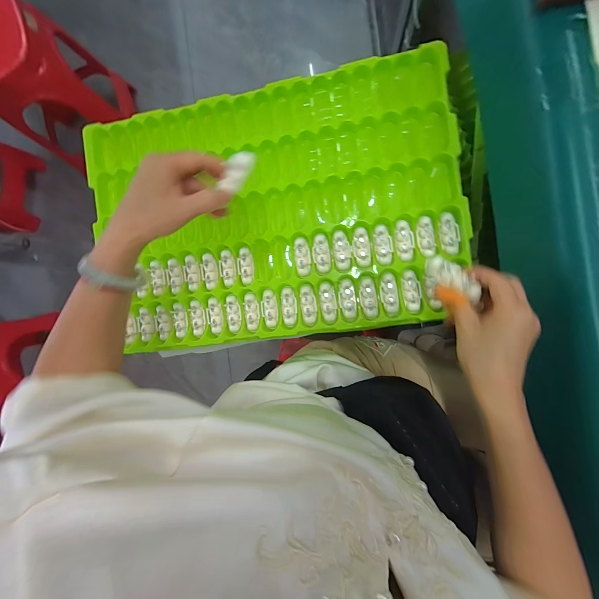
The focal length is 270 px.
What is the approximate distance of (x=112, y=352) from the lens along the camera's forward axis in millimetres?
307

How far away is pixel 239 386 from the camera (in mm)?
332

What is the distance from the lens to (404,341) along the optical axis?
2.772ft

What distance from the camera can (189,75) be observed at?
50.06 inches

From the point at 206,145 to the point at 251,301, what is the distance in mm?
279

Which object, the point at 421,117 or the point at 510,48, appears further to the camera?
the point at 421,117

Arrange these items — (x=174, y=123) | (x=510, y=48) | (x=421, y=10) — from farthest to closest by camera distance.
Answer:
(x=421, y=10)
(x=174, y=123)
(x=510, y=48)

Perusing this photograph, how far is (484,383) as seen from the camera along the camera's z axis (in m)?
0.25

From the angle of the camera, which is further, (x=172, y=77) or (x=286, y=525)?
(x=172, y=77)

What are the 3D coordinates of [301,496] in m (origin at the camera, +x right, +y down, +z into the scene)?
(0.001, 0.124, 0.172)

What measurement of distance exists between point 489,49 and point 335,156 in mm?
213

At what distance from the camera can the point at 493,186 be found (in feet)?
1.11

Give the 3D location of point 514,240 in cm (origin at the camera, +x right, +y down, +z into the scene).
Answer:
(25.3, -6.9, 32.0)

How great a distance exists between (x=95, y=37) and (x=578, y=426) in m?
2.19

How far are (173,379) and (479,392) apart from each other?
4.071ft

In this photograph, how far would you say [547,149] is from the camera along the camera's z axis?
0.938 ft

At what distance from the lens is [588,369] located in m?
0.27

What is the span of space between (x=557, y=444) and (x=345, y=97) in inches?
20.77

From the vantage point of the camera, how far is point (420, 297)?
0.40 m

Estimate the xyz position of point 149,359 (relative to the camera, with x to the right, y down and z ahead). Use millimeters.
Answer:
(-681, 275, 1243)

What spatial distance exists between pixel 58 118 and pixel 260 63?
1.00 meters

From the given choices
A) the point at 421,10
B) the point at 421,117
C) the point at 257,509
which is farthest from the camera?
the point at 421,10

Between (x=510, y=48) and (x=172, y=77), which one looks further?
(x=172, y=77)
